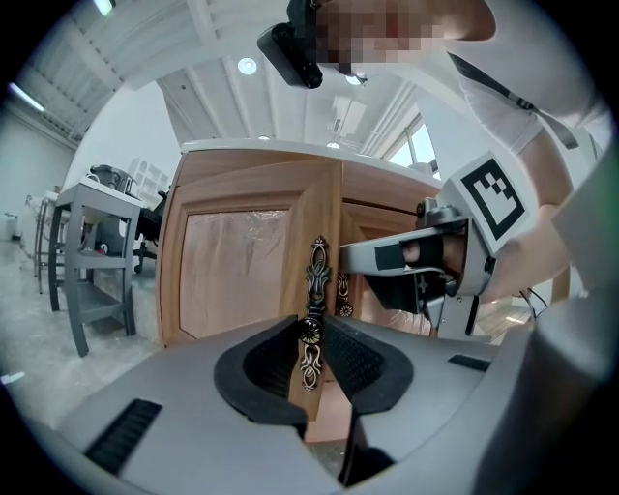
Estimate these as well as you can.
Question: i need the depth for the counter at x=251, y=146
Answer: 23 centimetres

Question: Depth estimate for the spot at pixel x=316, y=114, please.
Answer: 490 centimetres

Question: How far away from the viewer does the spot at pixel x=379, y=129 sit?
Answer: 410 centimetres

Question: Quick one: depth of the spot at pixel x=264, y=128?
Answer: 582 centimetres

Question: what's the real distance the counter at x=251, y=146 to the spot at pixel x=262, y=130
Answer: 837 centimetres

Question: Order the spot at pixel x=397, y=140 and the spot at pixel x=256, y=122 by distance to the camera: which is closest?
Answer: the spot at pixel x=397, y=140

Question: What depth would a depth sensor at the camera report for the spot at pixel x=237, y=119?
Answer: 516 centimetres

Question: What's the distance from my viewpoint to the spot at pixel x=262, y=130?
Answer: 594 centimetres

